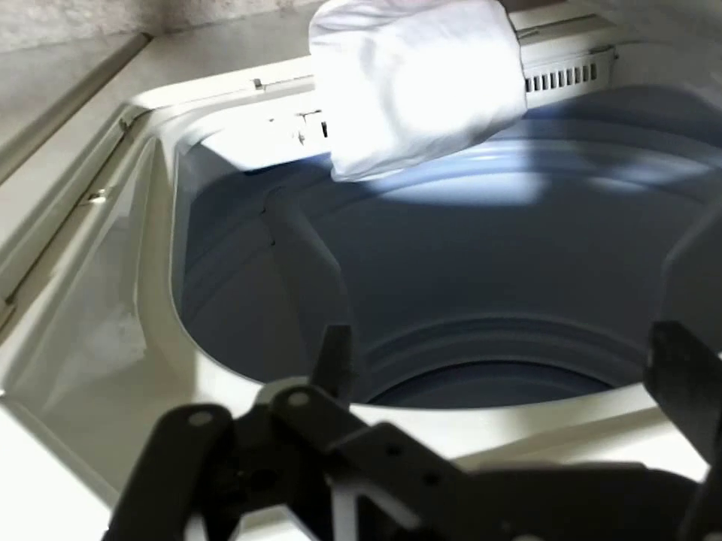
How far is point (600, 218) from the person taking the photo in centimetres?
73.6

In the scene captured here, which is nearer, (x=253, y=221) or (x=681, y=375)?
(x=681, y=375)

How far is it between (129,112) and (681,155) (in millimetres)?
596

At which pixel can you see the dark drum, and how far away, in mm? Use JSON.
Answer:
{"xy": [501, 248], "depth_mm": 842}

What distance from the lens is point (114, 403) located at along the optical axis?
279mm

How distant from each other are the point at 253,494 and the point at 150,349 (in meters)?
0.235

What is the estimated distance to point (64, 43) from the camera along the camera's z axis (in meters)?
0.871

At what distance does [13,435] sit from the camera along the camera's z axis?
0.227 meters

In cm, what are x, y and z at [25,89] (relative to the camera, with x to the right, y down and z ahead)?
(-36.4, -19.8, 63.0)

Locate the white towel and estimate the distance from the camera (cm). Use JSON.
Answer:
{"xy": [418, 90], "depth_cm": 52.6}

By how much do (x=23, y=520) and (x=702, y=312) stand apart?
66.3cm

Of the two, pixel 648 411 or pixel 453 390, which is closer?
pixel 648 411

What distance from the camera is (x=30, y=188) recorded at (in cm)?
37.4

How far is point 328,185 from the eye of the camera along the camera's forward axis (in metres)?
0.768

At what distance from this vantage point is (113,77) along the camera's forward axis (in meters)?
0.652

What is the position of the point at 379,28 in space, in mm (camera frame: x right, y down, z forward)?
(18, -226, 517)

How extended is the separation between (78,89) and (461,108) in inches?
15.64

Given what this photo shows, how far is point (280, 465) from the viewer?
0.110 meters

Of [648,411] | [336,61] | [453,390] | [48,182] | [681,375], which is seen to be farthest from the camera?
[453,390]
